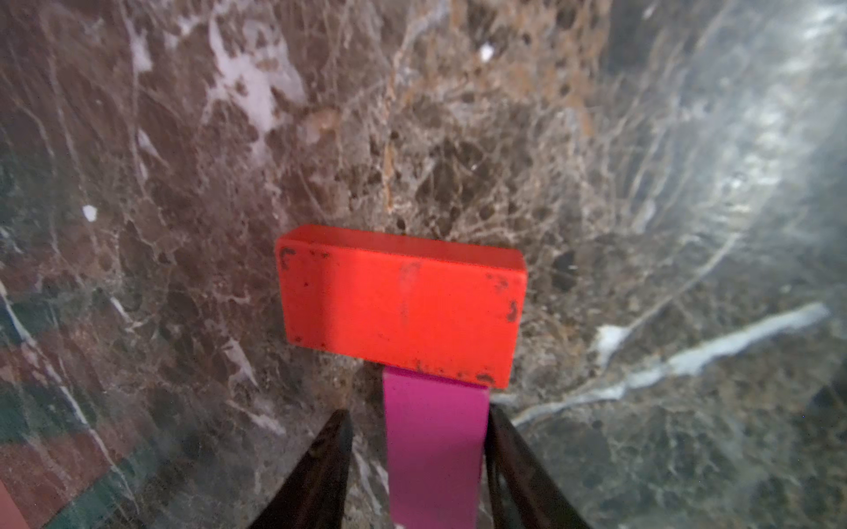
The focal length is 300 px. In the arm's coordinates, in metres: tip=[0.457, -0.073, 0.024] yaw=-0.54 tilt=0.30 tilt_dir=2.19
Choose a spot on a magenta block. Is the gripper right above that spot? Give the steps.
Magenta block: at (436, 448)
Spot straight below the gripper: (416, 424)
Gap right in the image ≈ 0.008 m
Gap up in the image ≈ 0.002 m
Image right, in the arm's axes = (cos(yaw), sin(yaw)) = (cos(-0.54), sin(-0.54)) = (0.858, -0.514)
Image up, in the arm's axes = (-sin(yaw), cos(yaw)) = (0.514, 0.858)
Move = gap right × image right + gap up × image up = 0.008 × (0.858, -0.514) + 0.002 × (0.514, 0.858) = (0.008, -0.002) m
Target = tip + move = (0.457, -0.073) + (0.008, -0.002) = (0.465, -0.075) m
Distance to move = √(0.008² + (-0.002)²) = 0.008 m
Lined up (within 0.02 m)? 0.008 < 0.02, so yes
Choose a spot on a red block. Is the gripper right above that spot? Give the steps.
Red block: at (399, 307)
Spot straight below the gripper: (416, 424)
Gap right in the image ≈ -0.002 m
Gap up in the image ≈ 0.043 m
Image right, in the arm's axes = (cos(yaw), sin(yaw)) = (cos(-0.54), sin(-0.54)) = (0.858, -0.514)
Image up, in the arm's axes = (-sin(yaw), cos(yaw)) = (0.514, 0.858)
Move = gap right × image right + gap up × image up = -0.002 × (0.858, -0.514) + 0.043 × (0.514, 0.858) = (0.020, 0.038) m
Target = tip + move = (0.457, -0.073) + (0.020, 0.038) = (0.477, -0.035) m
Distance to move = √(0.020² + 0.038²) = 0.043 m
Lined up (within 0.02 m)? 0.043 ≥ 0.02, so no
